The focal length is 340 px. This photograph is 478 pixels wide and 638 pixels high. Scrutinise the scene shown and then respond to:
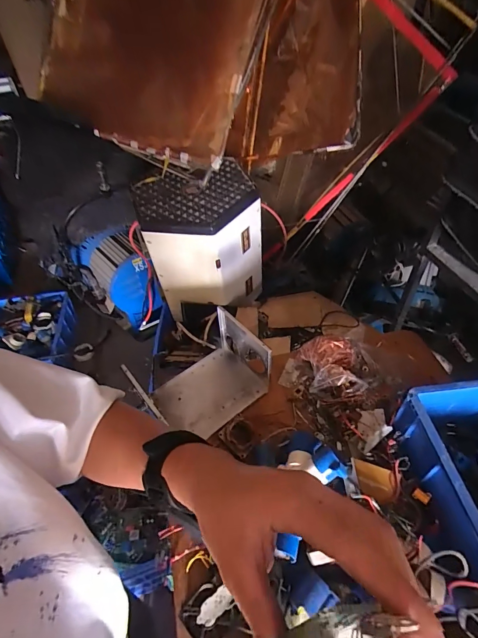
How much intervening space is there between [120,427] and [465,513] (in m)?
0.59

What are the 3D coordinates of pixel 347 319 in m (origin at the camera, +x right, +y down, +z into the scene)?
(0.468, 0.001, 1.480)

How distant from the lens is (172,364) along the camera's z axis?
1.43 meters

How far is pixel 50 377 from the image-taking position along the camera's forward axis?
13.61 inches

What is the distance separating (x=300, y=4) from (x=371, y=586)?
1.91 m

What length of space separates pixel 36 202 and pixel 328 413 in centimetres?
151.1

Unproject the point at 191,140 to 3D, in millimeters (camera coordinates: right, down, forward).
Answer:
(-167, -626, 1210)

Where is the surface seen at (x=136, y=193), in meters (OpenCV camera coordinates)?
(-0.386, -0.470, 1.293)

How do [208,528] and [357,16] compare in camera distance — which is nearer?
[208,528]

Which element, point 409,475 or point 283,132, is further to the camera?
point 283,132

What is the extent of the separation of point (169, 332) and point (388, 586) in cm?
166.0

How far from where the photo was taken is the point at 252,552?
19.4 centimetres

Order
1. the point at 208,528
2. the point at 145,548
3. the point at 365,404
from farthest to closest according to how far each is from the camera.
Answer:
the point at 145,548 → the point at 365,404 → the point at 208,528

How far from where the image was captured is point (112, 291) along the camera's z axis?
5.853ft

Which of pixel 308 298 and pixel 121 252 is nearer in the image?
pixel 308 298

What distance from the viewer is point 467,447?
2.578ft

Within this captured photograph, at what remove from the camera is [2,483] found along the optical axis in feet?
0.87

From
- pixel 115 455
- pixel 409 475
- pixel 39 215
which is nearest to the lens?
pixel 115 455

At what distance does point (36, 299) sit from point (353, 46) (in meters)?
1.99

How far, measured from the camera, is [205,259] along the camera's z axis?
4.243 ft

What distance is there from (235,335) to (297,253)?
2.934ft

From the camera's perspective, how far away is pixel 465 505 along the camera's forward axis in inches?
22.51

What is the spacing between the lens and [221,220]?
3.901 feet
